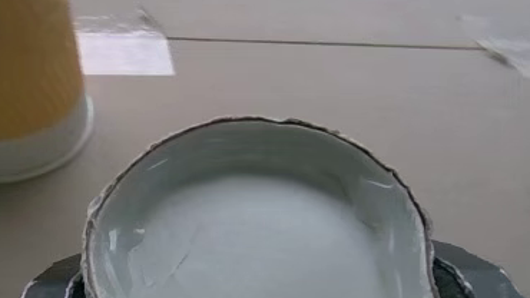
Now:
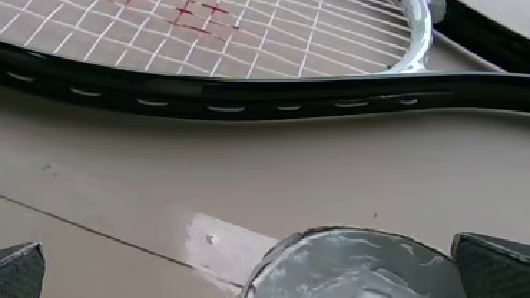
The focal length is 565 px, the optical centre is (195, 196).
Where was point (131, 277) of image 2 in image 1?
out of view
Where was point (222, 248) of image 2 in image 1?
out of view
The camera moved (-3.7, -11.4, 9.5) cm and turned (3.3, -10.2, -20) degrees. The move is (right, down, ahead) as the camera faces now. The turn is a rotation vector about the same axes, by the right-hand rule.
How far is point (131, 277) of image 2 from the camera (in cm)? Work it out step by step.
In image 1: out of view, so can't triangulate
Depth by eye ≈ 18.7 cm
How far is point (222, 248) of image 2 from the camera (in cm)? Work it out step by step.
In image 1: out of view, so can't triangulate
Depth by eye ≈ 20.2 cm
